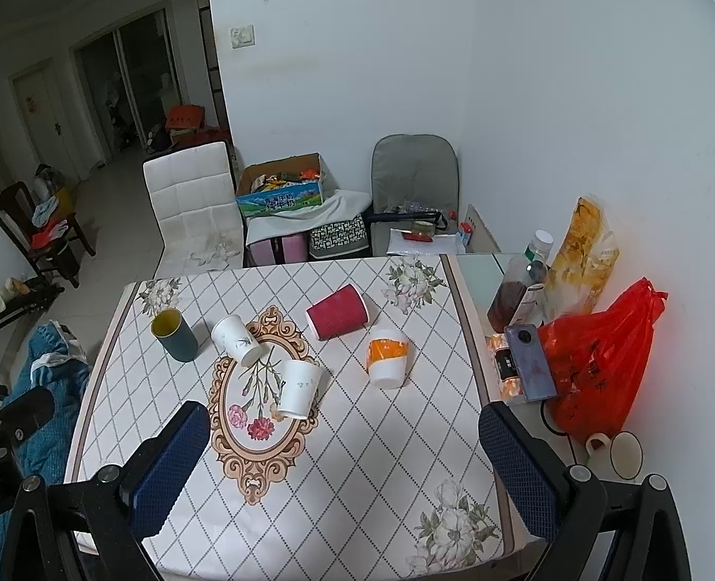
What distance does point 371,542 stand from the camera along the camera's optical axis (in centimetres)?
40.3

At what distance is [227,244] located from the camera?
137.3cm

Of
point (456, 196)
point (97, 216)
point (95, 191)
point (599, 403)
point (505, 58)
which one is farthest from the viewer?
point (95, 191)

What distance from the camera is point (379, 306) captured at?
0.741m

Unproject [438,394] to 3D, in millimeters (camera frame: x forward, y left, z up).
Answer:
(591, -160, -201)

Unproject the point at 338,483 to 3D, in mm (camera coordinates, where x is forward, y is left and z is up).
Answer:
(475, 29, -326)

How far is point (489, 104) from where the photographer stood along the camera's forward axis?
1003 millimetres

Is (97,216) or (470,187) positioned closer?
(470,187)

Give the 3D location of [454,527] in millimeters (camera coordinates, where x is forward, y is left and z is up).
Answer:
(416, -167, -393)

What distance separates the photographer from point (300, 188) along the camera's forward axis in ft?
4.225

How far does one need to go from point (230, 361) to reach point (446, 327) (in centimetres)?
47.7

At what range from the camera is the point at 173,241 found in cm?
139.3

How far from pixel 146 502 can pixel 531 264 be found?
64.2cm

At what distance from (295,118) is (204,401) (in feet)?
3.908

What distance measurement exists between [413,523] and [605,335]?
1.555 feet

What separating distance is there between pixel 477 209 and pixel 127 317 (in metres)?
1.366

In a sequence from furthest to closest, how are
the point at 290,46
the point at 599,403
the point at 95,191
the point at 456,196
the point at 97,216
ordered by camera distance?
the point at 95,191 → the point at 97,216 → the point at 456,196 → the point at 290,46 → the point at 599,403

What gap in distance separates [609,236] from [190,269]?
1448 mm

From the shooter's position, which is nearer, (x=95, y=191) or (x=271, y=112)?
(x=271, y=112)

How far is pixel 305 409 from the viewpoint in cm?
52.9

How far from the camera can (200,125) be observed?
133.18 inches

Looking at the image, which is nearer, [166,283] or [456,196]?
[166,283]

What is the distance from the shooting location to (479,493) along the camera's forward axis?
0.454m
